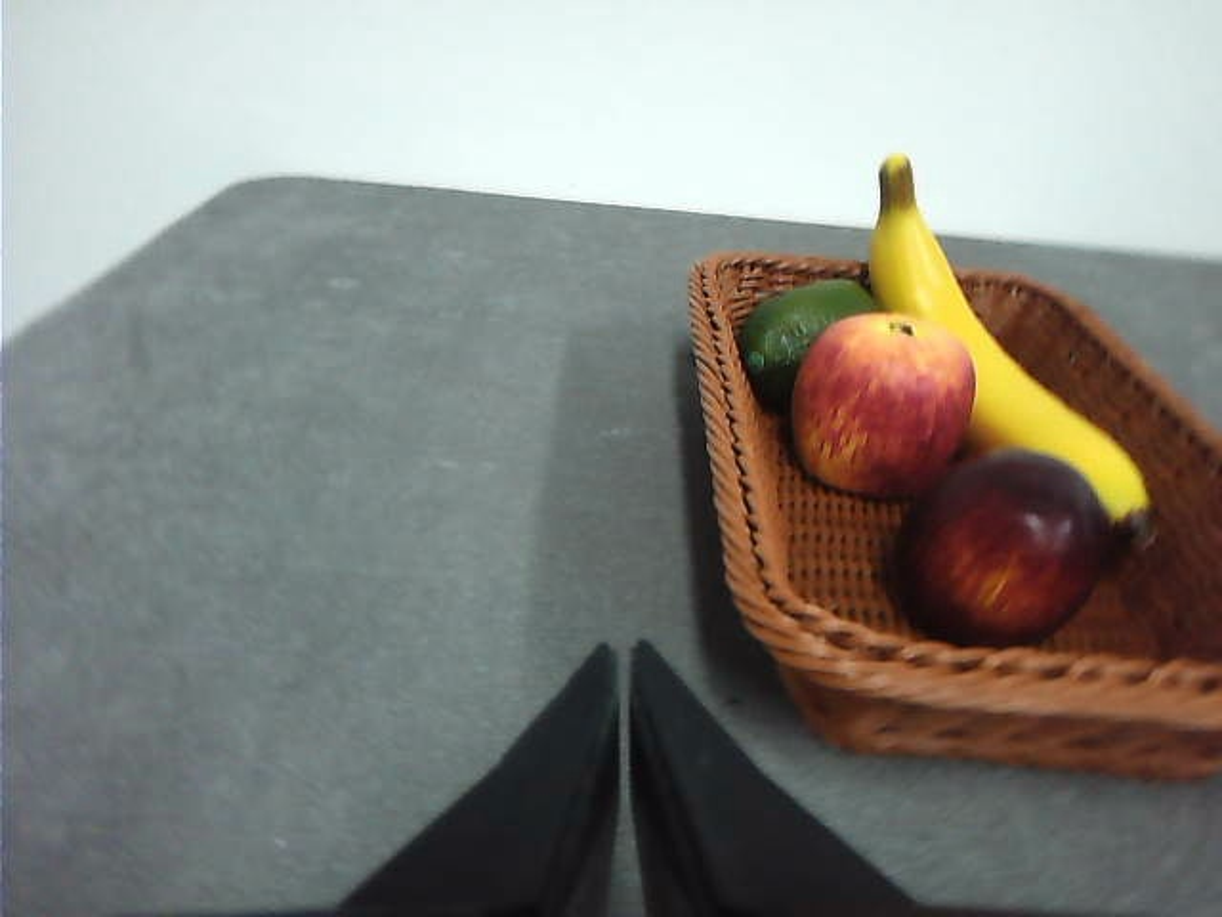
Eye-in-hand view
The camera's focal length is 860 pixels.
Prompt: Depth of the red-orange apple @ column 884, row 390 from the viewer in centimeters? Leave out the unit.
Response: 32.0

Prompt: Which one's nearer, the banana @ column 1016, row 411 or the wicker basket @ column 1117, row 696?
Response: wicker basket

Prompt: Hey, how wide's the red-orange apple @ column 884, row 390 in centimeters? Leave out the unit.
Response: 6.6

